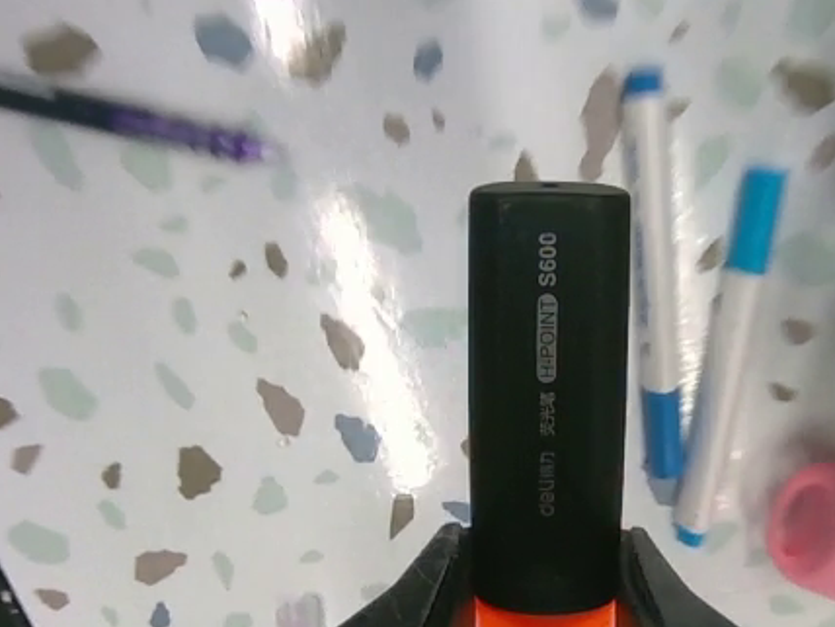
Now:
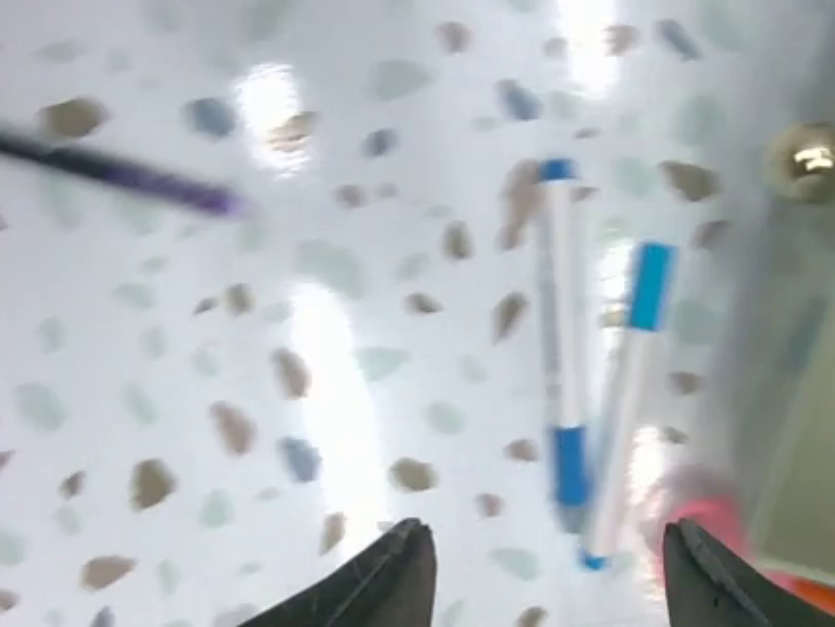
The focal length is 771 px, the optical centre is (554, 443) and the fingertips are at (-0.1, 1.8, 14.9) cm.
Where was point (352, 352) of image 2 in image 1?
[407, 315]
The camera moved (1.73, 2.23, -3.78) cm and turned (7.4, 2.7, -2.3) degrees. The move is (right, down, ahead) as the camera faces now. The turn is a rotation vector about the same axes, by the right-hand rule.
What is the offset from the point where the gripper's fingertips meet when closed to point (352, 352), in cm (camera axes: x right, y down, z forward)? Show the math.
Same point in image 1: (407, 315)
Lens distortion: small
Corrected for the turn = (407, 315) rotated by (-7.4, -2.7, 2.3) degrees = (374, 408)
Shift in y = 408 - 352 = 56 px
Pixels from centre = 408 - 443 = -35 px
Depth = (focal length * move down - pixels from centre * move ahead) / shift = (771 * 2.23 - (-35) * (-3.78)) / 56 = (1719.33 - 132.3) / 56 = 1587.03 / 56 = 28.3 cm
Right of the camera = (x - centre x) * depth / focal length = (352 - 554) * 28.3 / 771 = -7.4 cm
Down from the camera = (y - centre y) * depth / focal length = (352 - 443) * 28.3 / 771 = -3.3 cm
From the fingertips = (right, down, depth) - fingertips = (-7.4, -3.3, 28.3) - (-0.1, 1.8, 14.9) = (-7.3, -5.1, 13.4) cm
Would closing now pinch that exact spot? no
